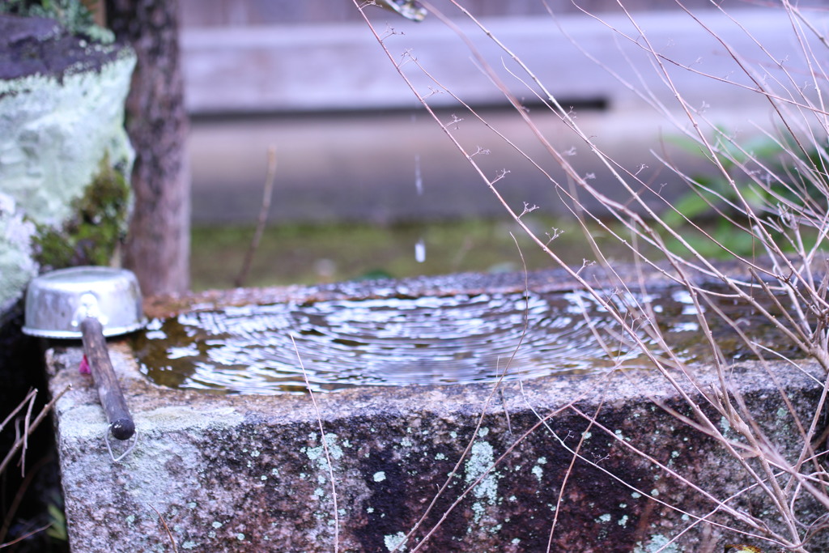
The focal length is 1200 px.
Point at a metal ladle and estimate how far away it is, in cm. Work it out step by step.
Location: (91, 323)
Edge pixels: (69, 269), (133, 444)
Apparent size = sqrt((133 - 69)^2 + (444 - 269)^2) = 186 px
True size: about 18.2 cm
Distance = focal length * true size / apparent size = 1200 * 18.2 / 186 = 117.4 cm
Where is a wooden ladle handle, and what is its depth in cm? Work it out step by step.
Location: (106, 379)
Edge pixels: (87, 316), (125, 439)
Apparent size = sqrt((125 - 87)^2 + (439 - 316)^2) = 129 px
True size: about 11.1 cm
Distance = focal length * true size / apparent size = 1200 * 11.1 / 129 = 103.3 cm
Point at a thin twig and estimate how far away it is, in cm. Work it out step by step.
Location: (261, 219)
Edge pixels: (242, 285), (275, 147)
Apparent size = sqrt((275 - 242)^2 + (285 - 147)^2) = 142 px
True size: about 18.9 cm
Distance = focal length * true size / apparent size = 1200 * 18.9 / 142 = 159.7 cm
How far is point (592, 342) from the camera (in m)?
1.200
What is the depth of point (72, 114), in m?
1.286
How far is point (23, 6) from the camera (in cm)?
134.4
